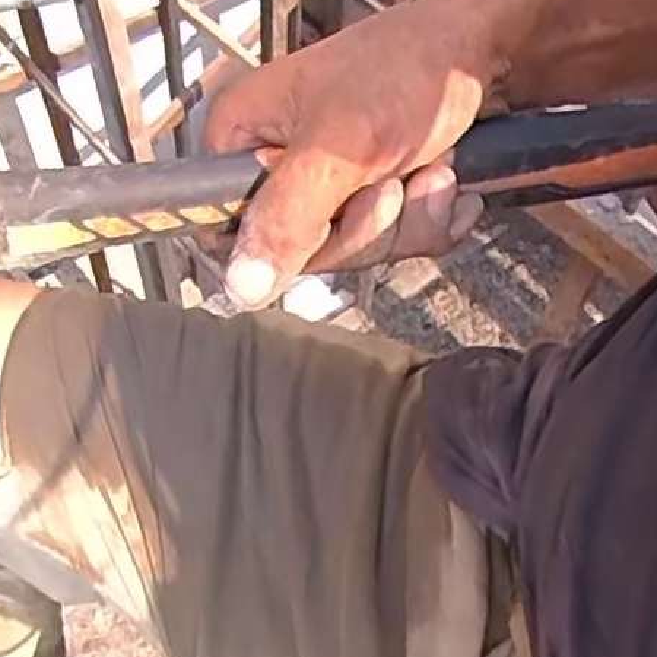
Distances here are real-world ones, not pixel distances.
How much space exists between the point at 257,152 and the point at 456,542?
0.177 m

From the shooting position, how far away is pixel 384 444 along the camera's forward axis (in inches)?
16.73

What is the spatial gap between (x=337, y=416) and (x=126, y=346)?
0.112m

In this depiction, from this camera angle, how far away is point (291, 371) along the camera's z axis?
45.0 centimetres

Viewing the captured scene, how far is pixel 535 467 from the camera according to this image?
12.91 inches

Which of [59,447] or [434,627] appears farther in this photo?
[59,447]

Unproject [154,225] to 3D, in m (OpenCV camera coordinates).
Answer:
(-0.056, -0.033, 0.279)

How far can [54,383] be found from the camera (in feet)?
1.411

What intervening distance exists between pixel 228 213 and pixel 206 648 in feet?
0.659

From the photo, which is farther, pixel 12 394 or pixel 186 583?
pixel 12 394

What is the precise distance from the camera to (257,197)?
275 millimetres

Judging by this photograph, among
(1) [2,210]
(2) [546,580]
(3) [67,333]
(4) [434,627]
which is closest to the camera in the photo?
(1) [2,210]

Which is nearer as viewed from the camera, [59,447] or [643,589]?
[643,589]

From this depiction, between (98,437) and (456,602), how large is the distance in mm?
187

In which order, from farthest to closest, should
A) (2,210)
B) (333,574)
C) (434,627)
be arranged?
1. (333,574)
2. (434,627)
3. (2,210)

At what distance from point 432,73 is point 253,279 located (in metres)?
0.086

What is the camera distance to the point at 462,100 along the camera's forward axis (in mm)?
281

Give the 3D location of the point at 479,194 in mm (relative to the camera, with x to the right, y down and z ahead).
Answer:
(53, -47, 314)

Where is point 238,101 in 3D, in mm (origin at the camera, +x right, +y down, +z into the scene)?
(-30, -77, 294)

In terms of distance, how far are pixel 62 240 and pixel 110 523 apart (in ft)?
0.636

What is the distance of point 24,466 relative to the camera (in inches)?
17.33

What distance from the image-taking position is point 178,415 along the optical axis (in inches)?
16.94

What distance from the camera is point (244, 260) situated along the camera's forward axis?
28.3 cm
